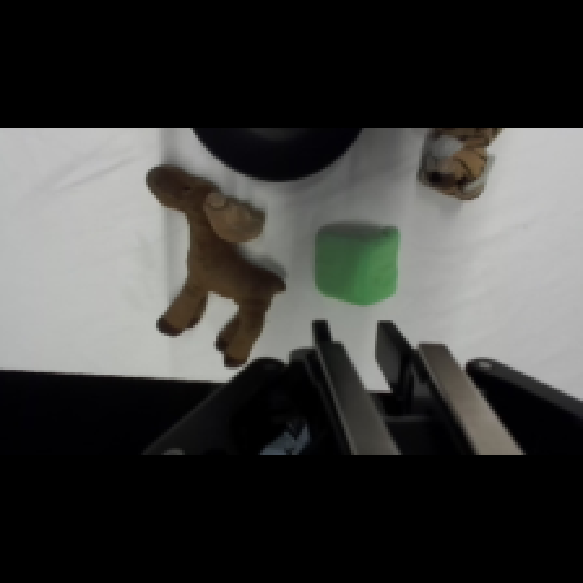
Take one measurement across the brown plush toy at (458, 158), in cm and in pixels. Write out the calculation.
Real span ≈ 6.4 cm
Edge pixels: (428, 151), (491, 166)
Span in pixels = √((491 − 428)² + (166 − 151)²) = 65 px
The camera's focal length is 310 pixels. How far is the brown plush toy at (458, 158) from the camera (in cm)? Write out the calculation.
Depth = focal length × real span ÷ span in pixels = 310 × 6.4 ÷ 65 = 30.5 cm
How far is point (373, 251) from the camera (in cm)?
34.3
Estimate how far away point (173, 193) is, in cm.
31.2
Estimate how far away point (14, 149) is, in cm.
33.9
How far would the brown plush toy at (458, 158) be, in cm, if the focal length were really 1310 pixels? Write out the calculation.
Depth = focal length × real span ÷ span in pixels = 1310 × 6.4 ÷ 65 = 129.0 cm
